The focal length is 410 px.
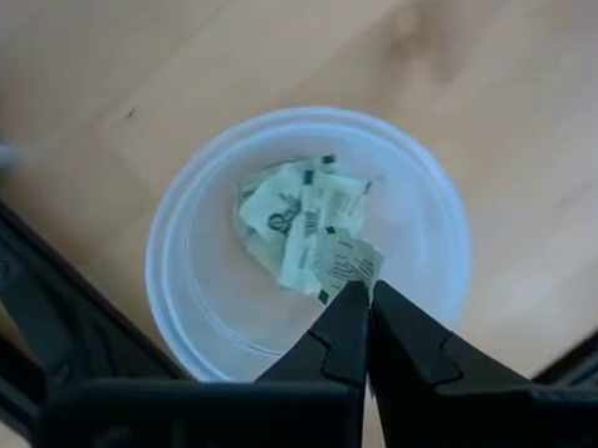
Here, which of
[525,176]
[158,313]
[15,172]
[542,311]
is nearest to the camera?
[158,313]

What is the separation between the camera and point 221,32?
19.1 centimetres

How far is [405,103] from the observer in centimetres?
20.8

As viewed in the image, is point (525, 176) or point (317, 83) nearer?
point (317, 83)

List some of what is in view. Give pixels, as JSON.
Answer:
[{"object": "clear cup bin", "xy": [191, 269]}]

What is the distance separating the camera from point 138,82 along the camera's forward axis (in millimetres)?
192

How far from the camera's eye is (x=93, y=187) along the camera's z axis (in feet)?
0.663

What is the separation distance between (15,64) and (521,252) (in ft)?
0.920

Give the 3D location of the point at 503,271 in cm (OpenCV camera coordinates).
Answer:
(12.3, 2.9, 24.0)

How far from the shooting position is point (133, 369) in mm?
202

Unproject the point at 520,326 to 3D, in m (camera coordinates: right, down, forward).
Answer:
(0.142, 0.066, 0.252)

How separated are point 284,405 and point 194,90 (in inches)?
7.34

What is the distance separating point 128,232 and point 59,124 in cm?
5.9

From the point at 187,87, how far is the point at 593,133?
0.222 metres

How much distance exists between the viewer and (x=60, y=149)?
196 millimetres

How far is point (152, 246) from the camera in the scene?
126 millimetres

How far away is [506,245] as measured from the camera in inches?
9.27
